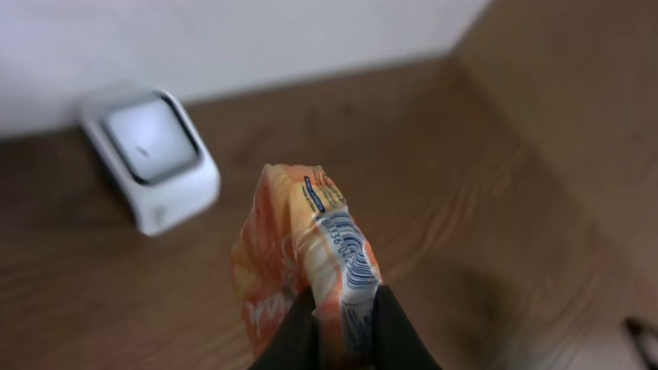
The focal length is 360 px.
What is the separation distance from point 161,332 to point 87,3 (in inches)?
11.59

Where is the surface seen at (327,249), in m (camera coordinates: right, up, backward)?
(0.000, -0.016, -0.092)

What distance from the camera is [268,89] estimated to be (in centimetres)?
55.5

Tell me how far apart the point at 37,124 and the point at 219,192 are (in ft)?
0.634

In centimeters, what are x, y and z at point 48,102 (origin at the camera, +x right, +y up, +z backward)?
(-27.9, 8.2, -35.7)

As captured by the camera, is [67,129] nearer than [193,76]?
Yes

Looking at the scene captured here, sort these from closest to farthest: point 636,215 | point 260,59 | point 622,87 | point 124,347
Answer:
1. point 124,347
2. point 260,59
3. point 622,87
4. point 636,215

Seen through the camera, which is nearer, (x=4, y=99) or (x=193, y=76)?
(x=4, y=99)

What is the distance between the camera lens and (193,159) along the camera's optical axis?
0.364 metres

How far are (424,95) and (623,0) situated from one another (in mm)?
404

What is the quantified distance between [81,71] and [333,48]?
357 millimetres

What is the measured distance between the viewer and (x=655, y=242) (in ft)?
2.420

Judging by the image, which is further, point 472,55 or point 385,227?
point 472,55

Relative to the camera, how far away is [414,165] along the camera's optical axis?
615 millimetres

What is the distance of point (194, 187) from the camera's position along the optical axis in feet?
1.179

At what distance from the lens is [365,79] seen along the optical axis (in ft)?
2.244

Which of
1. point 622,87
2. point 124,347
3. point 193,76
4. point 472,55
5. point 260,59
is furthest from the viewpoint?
point 472,55

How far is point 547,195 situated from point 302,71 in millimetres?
592

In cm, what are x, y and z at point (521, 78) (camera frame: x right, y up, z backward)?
(45.6, 25.3, -82.2)

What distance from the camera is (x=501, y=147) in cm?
78.4

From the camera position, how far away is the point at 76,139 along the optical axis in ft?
1.276

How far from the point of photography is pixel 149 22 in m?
0.346

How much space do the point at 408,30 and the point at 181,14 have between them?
460 mm
